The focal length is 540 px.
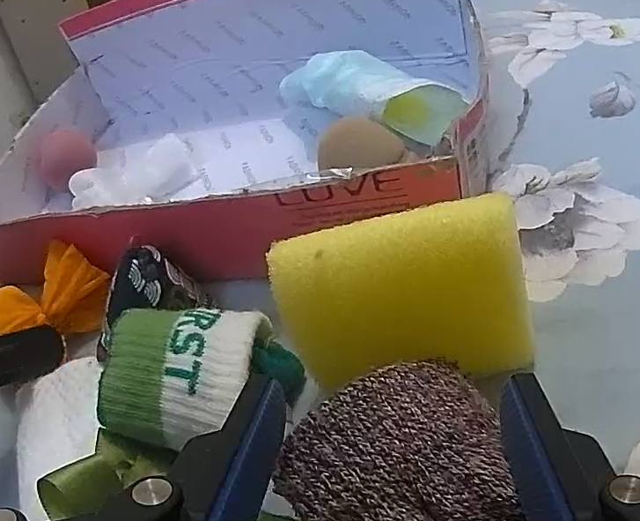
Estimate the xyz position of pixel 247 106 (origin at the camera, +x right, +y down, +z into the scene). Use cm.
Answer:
(-4.8, -9.8, 33.9)

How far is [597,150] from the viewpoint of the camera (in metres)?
0.213

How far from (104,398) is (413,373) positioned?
9.7cm

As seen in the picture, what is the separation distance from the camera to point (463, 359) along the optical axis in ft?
0.481

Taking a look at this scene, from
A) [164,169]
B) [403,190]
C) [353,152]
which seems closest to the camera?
[403,190]

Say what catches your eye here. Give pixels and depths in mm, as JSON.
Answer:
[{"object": "brown knit sock ball", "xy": [413, 518], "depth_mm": 106}, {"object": "yellow sponge", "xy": [404, 290], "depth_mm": 138}]

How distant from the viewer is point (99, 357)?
0.655ft

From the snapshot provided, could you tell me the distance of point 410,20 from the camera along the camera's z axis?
28.9 centimetres

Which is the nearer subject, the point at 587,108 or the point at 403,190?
the point at 403,190

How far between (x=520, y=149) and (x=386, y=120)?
0.228 feet

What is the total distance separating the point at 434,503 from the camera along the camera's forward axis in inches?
4.22

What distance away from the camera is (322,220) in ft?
0.631

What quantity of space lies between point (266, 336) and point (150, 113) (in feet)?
0.871

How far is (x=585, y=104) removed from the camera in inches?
9.40

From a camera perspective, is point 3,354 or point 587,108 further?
point 587,108

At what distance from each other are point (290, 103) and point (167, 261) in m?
0.145

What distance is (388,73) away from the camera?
21.9 cm

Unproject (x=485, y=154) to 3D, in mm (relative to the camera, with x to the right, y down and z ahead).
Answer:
(67, -44, 213)
